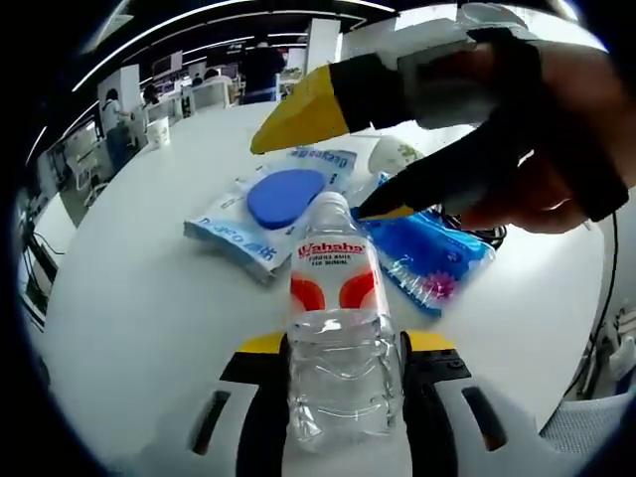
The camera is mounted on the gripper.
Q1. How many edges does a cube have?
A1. A cube has twelve edges.

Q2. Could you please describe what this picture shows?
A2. A wide-angle view shows a gripper at a white table bearing a plastic bottle, soft packets and a blue rounded object, with a hand wearing a yellow-tipped device reaching in and people in the background.

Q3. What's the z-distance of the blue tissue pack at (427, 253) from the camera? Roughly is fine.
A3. Around 7 inches.

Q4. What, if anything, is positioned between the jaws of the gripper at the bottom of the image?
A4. A clear plastic bottle

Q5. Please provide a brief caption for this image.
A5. Gripper at work on a white table

